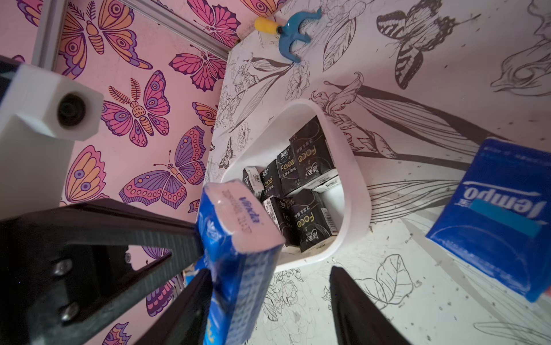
For a robot that picked up the blue packet at pixel (238, 239), which way would it carry it to reach the white storage box at pixel (358, 191), left or right in the frame?
Answer: right
With a forward move of 17 cm, do the fingertips end up beyond where they'd be level with the white storage box at pixel (358, 191)? Answer yes or no.
Answer: Yes.
How does the blue packet at pixel (238, 239) compare with the white storage box at pixel (358, 191) in distance from the camera? Answer farther or closer.
Answer: closer
